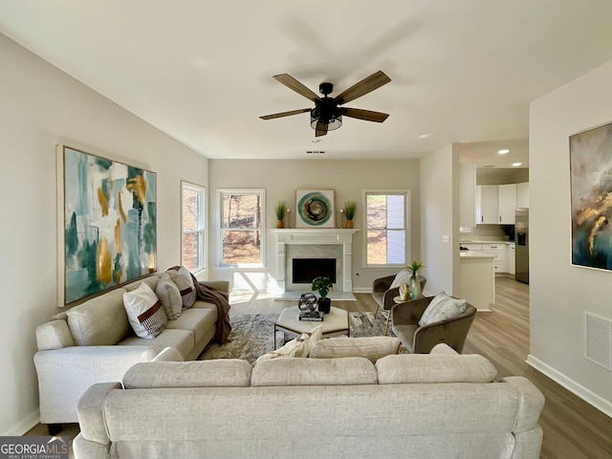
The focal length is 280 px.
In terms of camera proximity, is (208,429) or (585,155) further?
(585,155)

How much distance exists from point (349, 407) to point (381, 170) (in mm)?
5143

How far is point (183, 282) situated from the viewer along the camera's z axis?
3275mm

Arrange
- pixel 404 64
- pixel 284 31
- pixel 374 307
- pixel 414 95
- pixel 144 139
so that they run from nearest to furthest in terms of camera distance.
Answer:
pixel 284 31 < pixel 404 64 < pixel 414 95 < pixel 144 139 < pixel 374 307

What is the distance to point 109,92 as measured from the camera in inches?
103

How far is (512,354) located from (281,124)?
3731mm

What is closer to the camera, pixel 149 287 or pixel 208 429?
pixel 208 429

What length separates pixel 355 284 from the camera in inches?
226

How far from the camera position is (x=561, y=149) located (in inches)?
97.9

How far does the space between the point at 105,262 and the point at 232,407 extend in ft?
7.38

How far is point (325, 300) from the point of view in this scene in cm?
320

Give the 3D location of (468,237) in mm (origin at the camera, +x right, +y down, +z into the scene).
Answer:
(4348, 218, 7469)

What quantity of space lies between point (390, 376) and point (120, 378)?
1765 millimetres

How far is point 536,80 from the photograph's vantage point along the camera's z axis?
2.36 m

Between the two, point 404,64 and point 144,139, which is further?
point 144,139

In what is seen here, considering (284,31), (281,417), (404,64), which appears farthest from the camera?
(404,64)

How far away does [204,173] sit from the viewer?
17.6 feet

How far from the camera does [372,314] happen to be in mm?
4348

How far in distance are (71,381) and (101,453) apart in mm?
1000

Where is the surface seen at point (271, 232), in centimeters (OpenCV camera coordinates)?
(-71, 7, 569)

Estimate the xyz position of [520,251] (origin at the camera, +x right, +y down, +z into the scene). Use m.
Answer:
(5.09, 0.53, 6.60)

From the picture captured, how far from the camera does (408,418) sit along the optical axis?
1.17 meters

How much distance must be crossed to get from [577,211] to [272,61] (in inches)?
109
